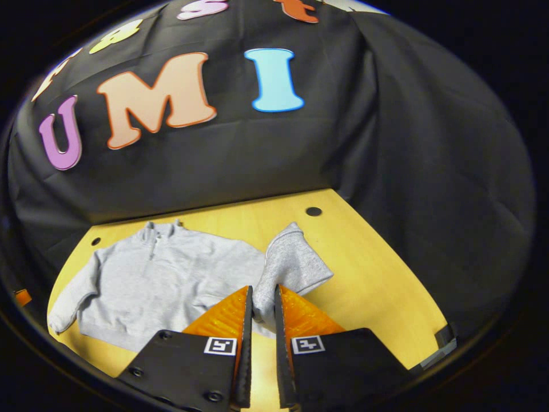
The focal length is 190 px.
- farthest of the loose hump at (295, 260) and the surface at (363, 99): the surface at (363, 99)
- depth order the surface at (257, 209) vs the surface at (347, 191) - farther: the surface at (347, 191)
- point-to-point distance the surface at (363, 99)–the loose hump at (295, 260): 808 mm
- direct distance the surface at (202, 114)–the surface at (167, 316): 632 mm
- foreground pick, the surface at (189, 177) vs the surface at (202, 114): the surface at (202, 114)
- farther from camera (the surface at (403, 285) vs the surface at (167, 316)): the surface at (403, 285)
